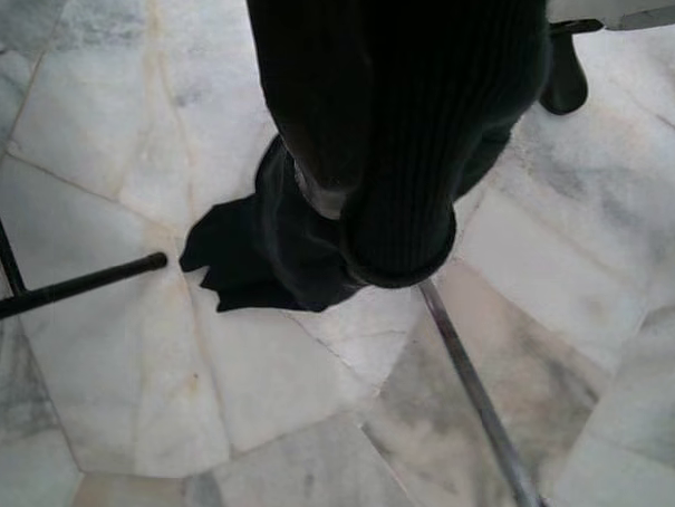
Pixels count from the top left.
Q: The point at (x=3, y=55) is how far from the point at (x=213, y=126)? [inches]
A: roughly 11.2 in
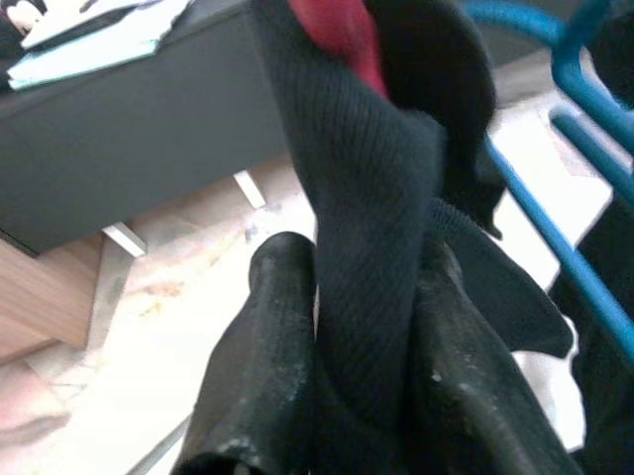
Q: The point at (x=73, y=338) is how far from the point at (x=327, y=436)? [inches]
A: roughly 45.4 in
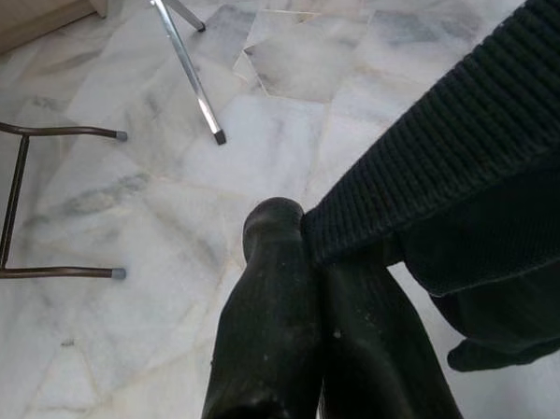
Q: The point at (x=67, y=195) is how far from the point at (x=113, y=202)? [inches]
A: roughly 6.0 in
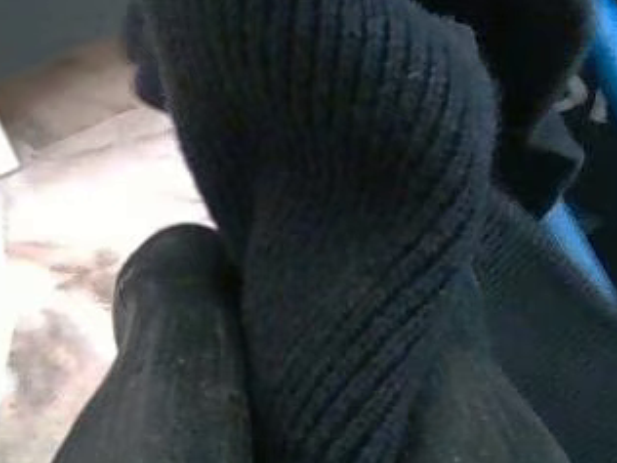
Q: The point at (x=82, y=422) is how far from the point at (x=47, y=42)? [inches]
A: roughly 35.2 in
